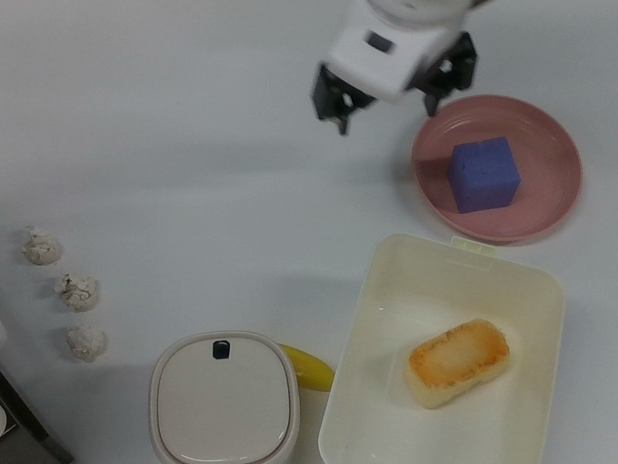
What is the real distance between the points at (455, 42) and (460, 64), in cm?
2.0
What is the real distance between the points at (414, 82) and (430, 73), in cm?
1.5
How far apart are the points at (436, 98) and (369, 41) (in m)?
0.191
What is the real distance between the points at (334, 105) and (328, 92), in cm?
3.8
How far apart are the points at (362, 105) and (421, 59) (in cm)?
13.4
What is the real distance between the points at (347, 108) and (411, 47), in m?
0.160
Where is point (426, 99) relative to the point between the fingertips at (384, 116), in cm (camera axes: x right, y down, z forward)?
4.1, -1.5, -0.5
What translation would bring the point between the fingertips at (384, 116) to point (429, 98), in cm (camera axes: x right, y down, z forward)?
4.2, -1.4, -1.5
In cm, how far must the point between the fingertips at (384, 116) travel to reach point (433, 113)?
4.8
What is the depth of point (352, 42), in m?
0.613
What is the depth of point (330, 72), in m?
0.715
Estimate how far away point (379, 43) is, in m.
0.610
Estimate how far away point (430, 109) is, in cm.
81.0
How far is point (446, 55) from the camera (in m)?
0.726
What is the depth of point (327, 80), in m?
0.715
